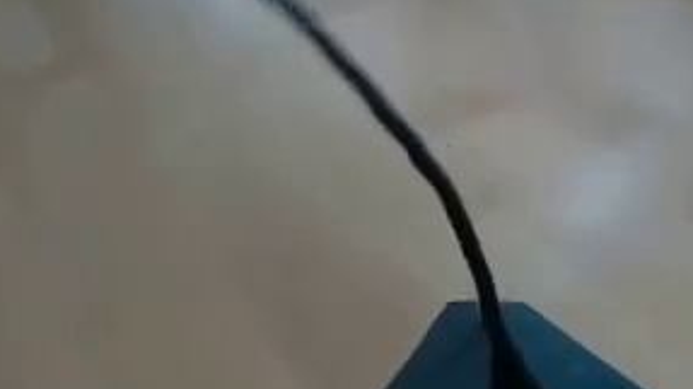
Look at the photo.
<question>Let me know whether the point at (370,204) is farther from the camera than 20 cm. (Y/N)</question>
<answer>Y</answer>
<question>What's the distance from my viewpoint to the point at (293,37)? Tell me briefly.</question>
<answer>Roughly 33.9 cm from the viewpoint.</answer>
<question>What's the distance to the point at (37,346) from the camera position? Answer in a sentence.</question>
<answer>I'd say 21.2 cm.</answer>
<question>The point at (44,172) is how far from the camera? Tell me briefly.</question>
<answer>Looks like 26.9 cm.</answer>
